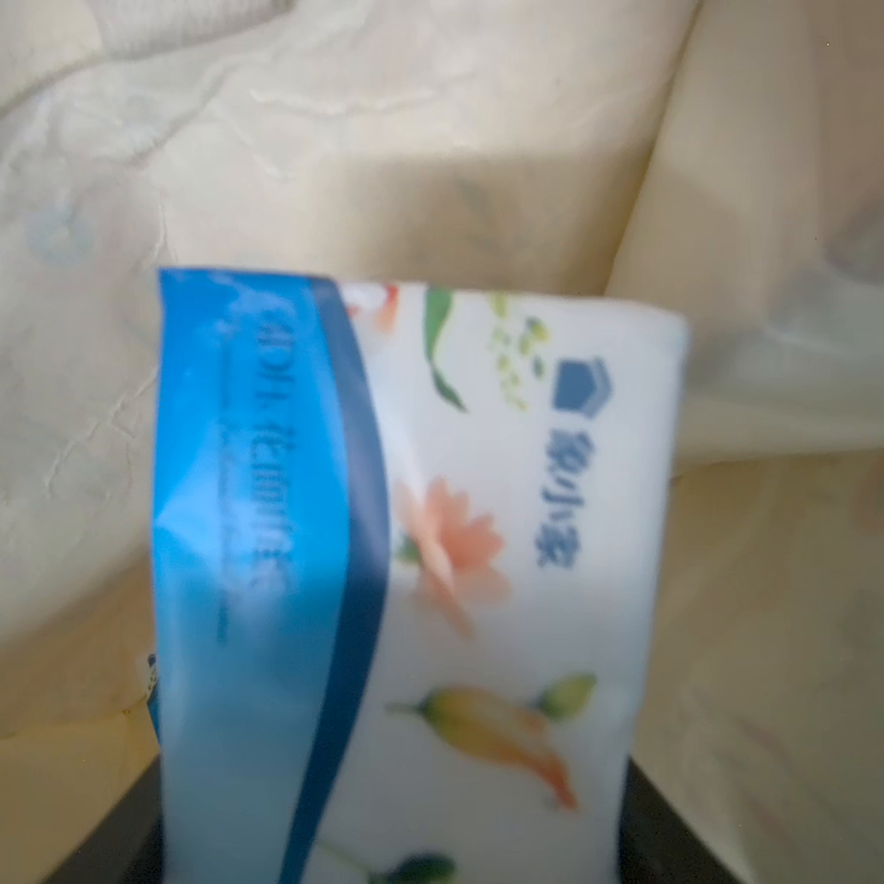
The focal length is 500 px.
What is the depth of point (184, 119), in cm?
10.4
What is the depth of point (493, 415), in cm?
5.7
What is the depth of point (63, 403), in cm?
13.9
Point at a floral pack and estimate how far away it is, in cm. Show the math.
Position in the image: (413, 446)
Edge pixels: (155, 575), (653, 591)
Size in pixels = √((653 - 155)² + (591 - 575)²) = 498 px
Actual size ≈ 5.8 cm
Depth = focal length · actual size / size in pixels = 500 · 5.8 / 498 = 5.8 cm
